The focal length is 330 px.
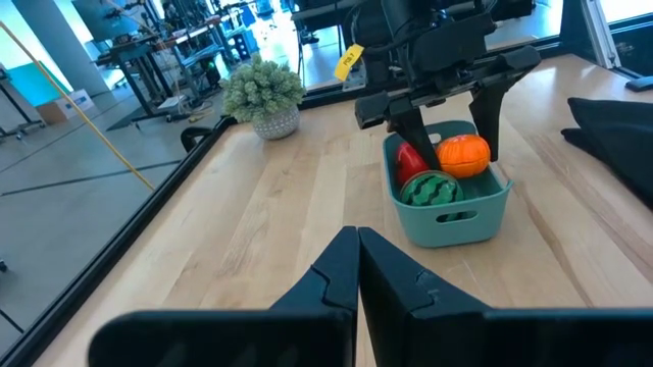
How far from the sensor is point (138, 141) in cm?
362.1

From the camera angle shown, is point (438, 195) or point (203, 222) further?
point (203, 222)

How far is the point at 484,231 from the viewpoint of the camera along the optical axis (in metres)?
0.29

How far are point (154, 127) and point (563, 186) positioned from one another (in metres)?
4.32

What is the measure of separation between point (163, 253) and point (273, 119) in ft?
0.94

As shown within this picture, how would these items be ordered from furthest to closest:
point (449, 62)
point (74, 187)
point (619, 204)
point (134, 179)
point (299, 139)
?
1. point (74, 187)
2. point (134, 179)
3. point (299, 139)
4. point (619, 204)
5. point (449, 62)

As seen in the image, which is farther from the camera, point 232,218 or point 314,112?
point 314,112

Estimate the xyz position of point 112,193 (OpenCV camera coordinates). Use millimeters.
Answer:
(-1748, 51, 2647)

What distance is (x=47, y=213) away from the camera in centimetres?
265.4

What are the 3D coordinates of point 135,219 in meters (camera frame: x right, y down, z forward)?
(-0.283, 0.048, 0.479)

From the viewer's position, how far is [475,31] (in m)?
0.27

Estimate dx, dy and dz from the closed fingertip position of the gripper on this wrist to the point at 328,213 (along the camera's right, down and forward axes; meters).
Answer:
(-0.011, 0.013, 0.291)

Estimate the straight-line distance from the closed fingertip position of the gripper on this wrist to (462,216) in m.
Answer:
0.21

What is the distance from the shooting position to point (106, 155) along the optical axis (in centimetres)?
349.4

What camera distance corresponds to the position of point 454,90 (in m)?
0.32

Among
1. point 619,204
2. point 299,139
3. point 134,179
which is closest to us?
point 619,204

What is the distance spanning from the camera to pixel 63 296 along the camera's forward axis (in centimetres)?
36.3

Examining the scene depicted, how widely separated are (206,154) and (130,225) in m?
0.23

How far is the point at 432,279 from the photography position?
2.75 inches

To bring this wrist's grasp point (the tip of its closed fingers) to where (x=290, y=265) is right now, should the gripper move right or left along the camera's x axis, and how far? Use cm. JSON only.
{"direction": "left", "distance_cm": 5.0}

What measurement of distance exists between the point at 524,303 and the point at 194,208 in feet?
1.41

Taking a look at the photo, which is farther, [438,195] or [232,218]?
[232,218]

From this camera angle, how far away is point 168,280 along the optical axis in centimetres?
37.2

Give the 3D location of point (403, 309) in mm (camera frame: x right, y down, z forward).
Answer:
(14, 23, 61)

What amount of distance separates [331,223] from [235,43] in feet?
15.10

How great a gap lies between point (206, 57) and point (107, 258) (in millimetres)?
4399

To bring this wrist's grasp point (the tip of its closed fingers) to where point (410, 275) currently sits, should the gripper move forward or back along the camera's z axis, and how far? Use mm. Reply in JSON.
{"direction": "back", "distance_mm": 38}
